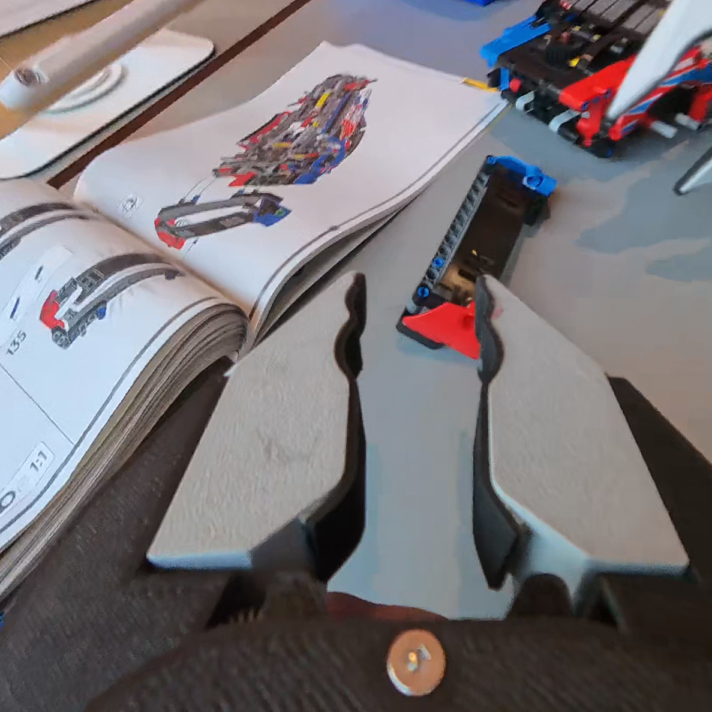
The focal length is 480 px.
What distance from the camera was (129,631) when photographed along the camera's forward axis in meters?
0.062

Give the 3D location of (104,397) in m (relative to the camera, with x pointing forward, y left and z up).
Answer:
(0.216, 0.099, -0.015)

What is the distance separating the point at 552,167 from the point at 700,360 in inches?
5.84

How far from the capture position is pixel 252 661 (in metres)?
0.054

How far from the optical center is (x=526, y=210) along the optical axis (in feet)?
0.783

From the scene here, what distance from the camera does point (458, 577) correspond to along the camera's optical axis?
177 mm

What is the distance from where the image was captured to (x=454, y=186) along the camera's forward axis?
11.34 inches

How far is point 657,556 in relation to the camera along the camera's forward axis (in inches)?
2.37

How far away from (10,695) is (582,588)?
0.216 ft

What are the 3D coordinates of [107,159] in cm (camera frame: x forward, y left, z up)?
(33.9, 15.9, 13.2)

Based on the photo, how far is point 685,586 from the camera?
5.7 centimetres

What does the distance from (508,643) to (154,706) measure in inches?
1.39

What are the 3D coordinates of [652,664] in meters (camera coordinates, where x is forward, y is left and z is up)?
(0.048, -0.031, -0.031)

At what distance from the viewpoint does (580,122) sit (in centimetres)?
25.7

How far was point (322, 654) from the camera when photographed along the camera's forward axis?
2.11 inches
